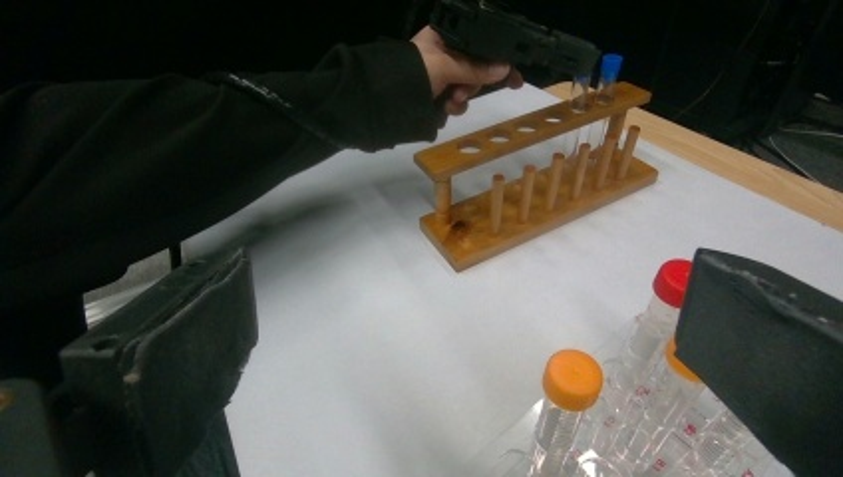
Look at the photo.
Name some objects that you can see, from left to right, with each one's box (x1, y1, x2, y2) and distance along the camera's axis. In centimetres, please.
- wooden test tube rack: [414, 81, 658, 272]; 38.6 cm
- orange-capped clear tube: [529, 350, 602, 477]; 15.9 cm

